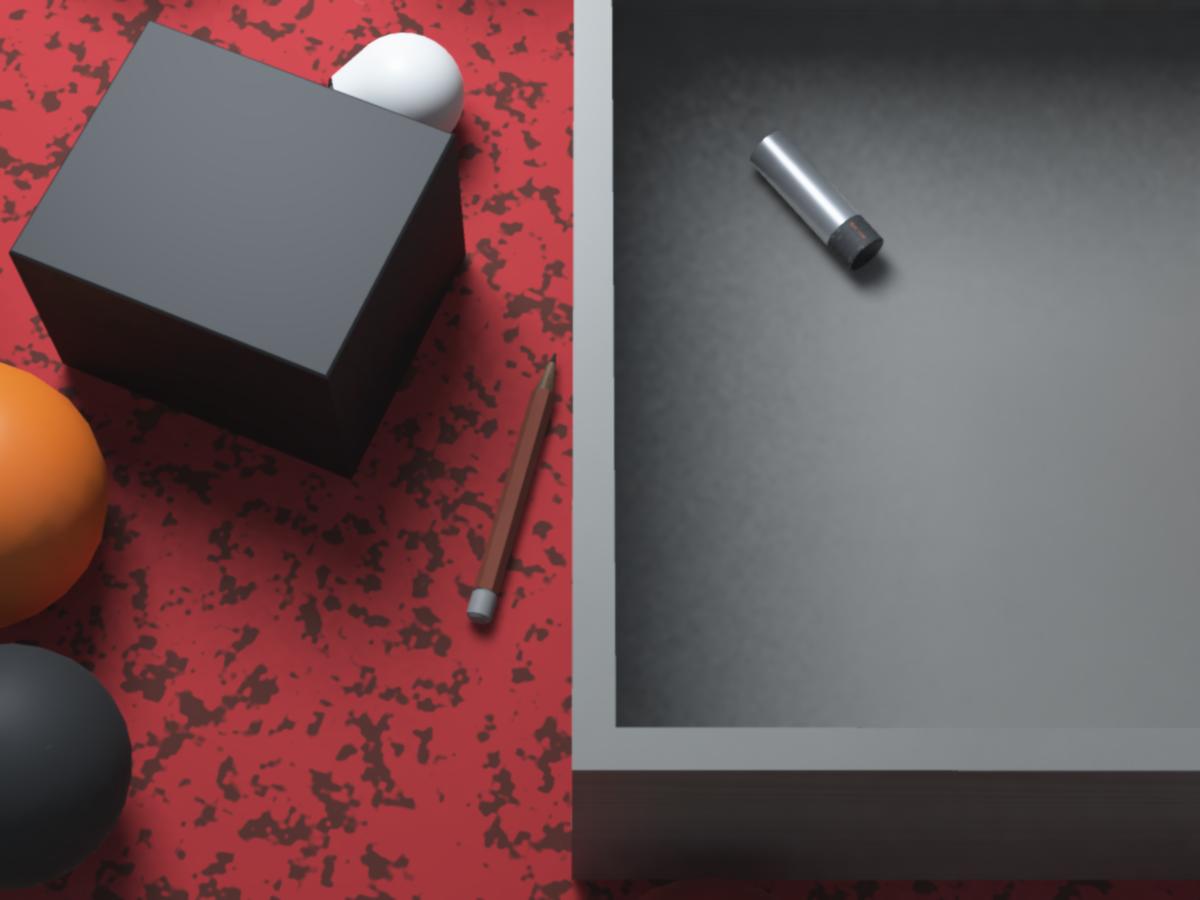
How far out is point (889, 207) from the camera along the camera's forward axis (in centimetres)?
70.8

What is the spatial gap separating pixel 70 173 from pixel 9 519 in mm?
103

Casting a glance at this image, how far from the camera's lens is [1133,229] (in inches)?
27.78

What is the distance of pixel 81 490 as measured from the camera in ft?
2.015

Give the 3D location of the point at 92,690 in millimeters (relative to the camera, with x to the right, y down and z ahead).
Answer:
(-137, 65, 594)

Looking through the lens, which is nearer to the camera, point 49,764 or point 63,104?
point 49,764

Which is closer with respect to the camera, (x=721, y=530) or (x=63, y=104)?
(x=721, y=530)

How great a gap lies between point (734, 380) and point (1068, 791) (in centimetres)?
19.6

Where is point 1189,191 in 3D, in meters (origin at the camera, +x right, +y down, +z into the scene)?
(0.191, -0.084, 0.711)

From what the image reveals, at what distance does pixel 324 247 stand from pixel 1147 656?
26.9cm

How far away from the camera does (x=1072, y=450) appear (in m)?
0.675

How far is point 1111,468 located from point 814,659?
11.2 centimetres

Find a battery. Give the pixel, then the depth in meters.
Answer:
[816, 200], 0.693 meters

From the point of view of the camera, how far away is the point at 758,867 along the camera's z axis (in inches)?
24.01

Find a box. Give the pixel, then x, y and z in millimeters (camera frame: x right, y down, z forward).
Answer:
(246, 247), at (-99, -57, 618)

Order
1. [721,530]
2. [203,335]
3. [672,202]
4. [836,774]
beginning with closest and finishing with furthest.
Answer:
1. [836,774]
2. [203,335]
3. [721,530]
4. [672,202]

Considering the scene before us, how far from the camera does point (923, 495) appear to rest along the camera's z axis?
0.668 metres

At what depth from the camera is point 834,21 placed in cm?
73.5

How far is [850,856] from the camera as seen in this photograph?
598mm
